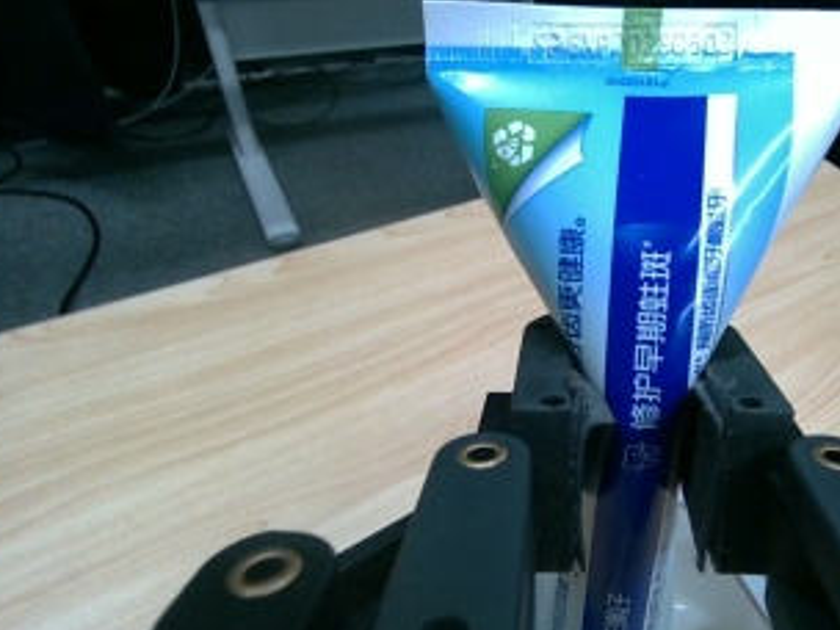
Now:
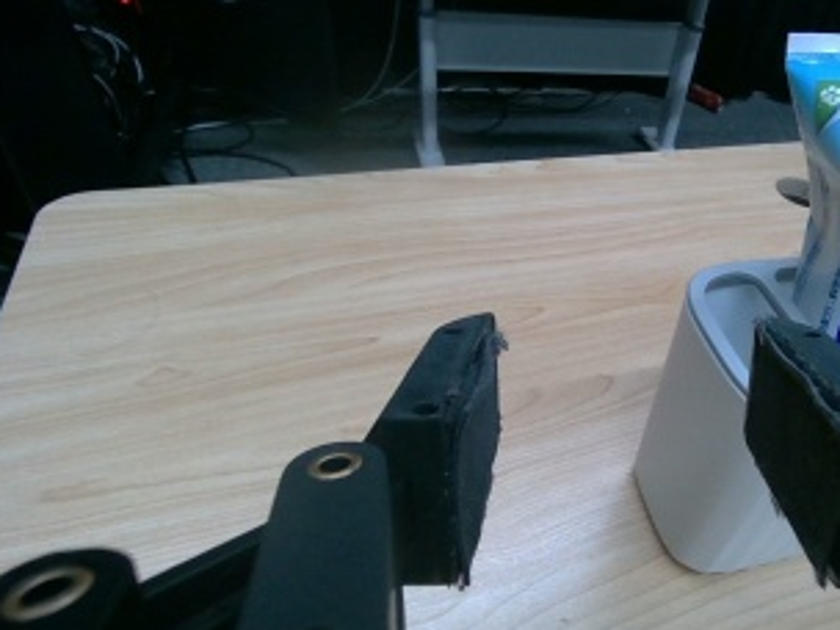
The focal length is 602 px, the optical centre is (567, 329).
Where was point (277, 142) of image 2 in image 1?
[56, 168]
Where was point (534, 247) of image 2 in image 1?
[260, 412]
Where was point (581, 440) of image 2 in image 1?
out of view
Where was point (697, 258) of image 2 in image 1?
[483, 378]
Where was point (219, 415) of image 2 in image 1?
out of view
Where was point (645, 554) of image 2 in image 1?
out of view
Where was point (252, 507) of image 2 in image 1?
out of view
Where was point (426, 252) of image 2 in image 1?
[94, 462]
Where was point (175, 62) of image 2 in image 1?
out of view
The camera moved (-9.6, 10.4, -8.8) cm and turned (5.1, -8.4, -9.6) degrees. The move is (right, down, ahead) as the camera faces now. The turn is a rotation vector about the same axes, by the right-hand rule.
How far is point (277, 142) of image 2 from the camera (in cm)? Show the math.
In image 1: (56, 168)
Lens distortion: small
Corrected for the turn = (56, 168) rotated by (-5.1, 8.4, 9.6) degrees = (225, 171)
Shift in x = 225 - 277 = -52 px
Pixels from centre = 225 - 567 = -342 px
Depth = (focal length * move right - pixels from centre * move ahead) / shift = (602 * (-9.6) - (-342) * (-8.8)) / (-52) = (-5779.2 - 3009.6) / (-52) = -8788.8 / (-52) = 169.0 cm
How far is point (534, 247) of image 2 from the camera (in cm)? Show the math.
In image 1: (260, 412)
Lens distortion: small
Corrected for the turn = (260, 412) rotated by (-5.1, 8.4, 9.6) degrees = (348, 417)
Shift in x = 348 - 534 = -186 px
Pixels from centre = 348 - 567 = -219 px
Depth = (focal length * move right - pixels from centre * move ahead) / shift = (602 * (-9.6) - (-219) * (-8.8)) / (-186) = (-5779.2 - 1927.2) / (-186) = -7706.4 / (-186) = 41.4 cm
